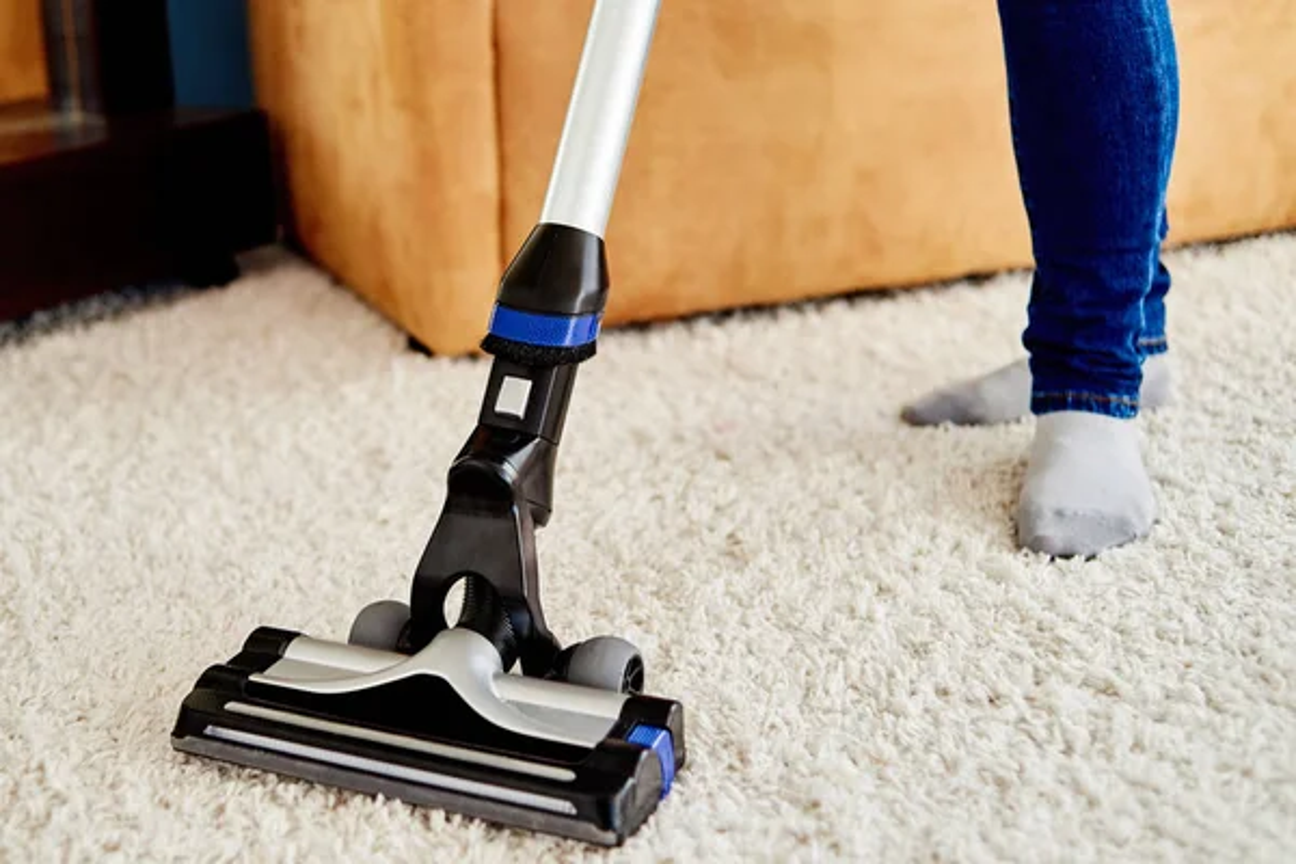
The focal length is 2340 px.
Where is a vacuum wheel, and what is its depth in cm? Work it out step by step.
Location: (603, 664)
Edge pixels: (560, 659), (642, 670)
Span in the image = √((642 − 560)² + (670 − 659)²) = 83 px
Actual span ≈ 4.5 cm
Depth = focal length × actual span / span in the image = 2340 × 4.5 / 83 = 126.9 cm
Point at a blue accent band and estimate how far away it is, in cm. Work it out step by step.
Location: (545, 327)
Edge pixels: (491, 322), (597, 331)
Span in the image = √((597 − 491)² + (331 − 322)²) = 106 px
Actual span ≈ 5.8 cm
Depth = focal length × actual span / span in the image = 2340 × 5.8 / 106 = 128.0 cm
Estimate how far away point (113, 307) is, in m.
2.124
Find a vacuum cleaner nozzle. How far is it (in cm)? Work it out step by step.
Location: (441, 731)
Edge pixels: (195, 692), (675, 770)
Span in the image = √((675 − 195)² + (770 − 692)²) = 486 px
Actual span ≈ 25.8 cm
Depth = focal length × actual span / span in the image = 2340 × 25.8 / 486 = 124.2 cm
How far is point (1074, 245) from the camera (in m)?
1.553
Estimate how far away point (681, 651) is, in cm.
142.2
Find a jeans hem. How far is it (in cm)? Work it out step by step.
Location: (1085, 402)
Edge pixels: (1031, 400), (1137, 407)
Span in the image = √((1137 − 1031)² + (407 − 400)²) = 106 px
Actual span ≈ 7.3 cm
Depth = focal length × actual span / span in the image = 2340 × 7.3 / 106 = 161.2 cm
